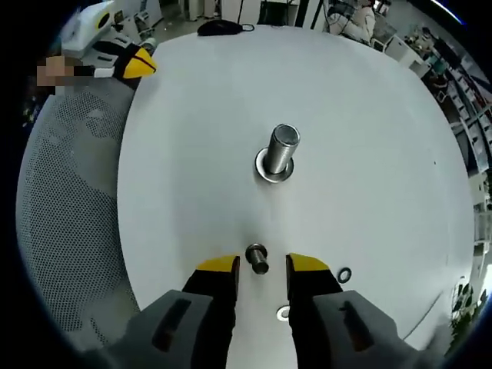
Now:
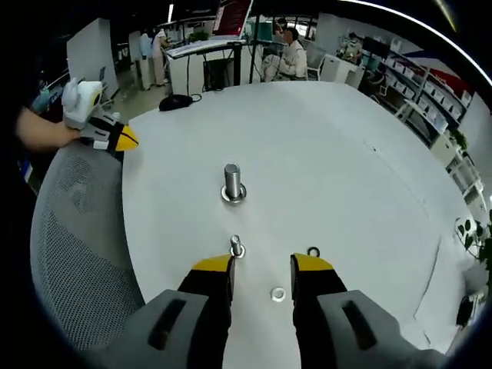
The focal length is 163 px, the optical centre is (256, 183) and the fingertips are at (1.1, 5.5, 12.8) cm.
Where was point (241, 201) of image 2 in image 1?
[280, 181]
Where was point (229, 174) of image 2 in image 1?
[278, 143]
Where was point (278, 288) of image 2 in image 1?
[285, 307]
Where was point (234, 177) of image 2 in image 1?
[286, 150]
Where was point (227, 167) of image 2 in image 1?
[279, 130]
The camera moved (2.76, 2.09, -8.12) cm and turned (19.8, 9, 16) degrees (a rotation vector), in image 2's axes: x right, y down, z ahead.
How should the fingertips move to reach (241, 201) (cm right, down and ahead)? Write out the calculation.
In image 1: (280, 181)
Lens distortion: small
Corrected for the turn = (280, 181) rotated by (-19.8, -9, -16) degrees = (261, 235)
Parallax in y = 235 − 201 = 34 px
Pixels from centre = 235 − 183 = 52 px
Depth = (focal length × move down − pixels from centre × move ahead) / parallax = (163 × 2.09 − 52 × (-8.12)) / 34 = (340.67 − (-422.24)) / 34 = 762.91 / 34 = 22.4 cm
Right of the camera = (x − centre x) × depth / focal length = (241 − 256) × 22.4 / 163 = -2.1 cm
Down from the camera = (y − centre y) × depth / focal length = (201 − 183) × 22.4 / 163 = 2.5 cm
From the fingertips = (right, down, depth) − fingertips = (-2.1, 2.5, 22.4) − (1.1, 5.5, 12.8) = (-3.2, -3.0, 9.6) cm
If I closed now, would that point be between the fingertips? no
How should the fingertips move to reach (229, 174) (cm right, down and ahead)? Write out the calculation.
In image 1: (278, 143)
Lens distortion: small
Corrected for the turn = (278, 143) rotated by (-19.8, -9, -16) degrees = (248, 199)
Parallax in y = 199 − 174 = 25 px
Pixels from centre = 199 − 183 = 16 px
Depth = (focal length × move down − pixels from centre × move ahead) / parallax = (163 × 2.09 − 16 × (-8.12)) / 25 = (340.67 − (-129.92)) / 25 = 470.59 / 25 = 18.8 cm
Right of the camera = (x − centre x) × depth / focal length = (229 − 256) × 18.8 / 163 = -3.1 cm
Down from the camera = (y − centre y) × depth / focal length = (174 − 183) × 18.8 / 163 = -1.0 cm
From the fingertips = (right, down, depth) − fingertips = (-3.1, -1.0, 18.8) − (1.1, 5.5, 12.8) = (-4.2, -6.5, 6.0) cm
If I closed now, would that point be between the fingertips? no
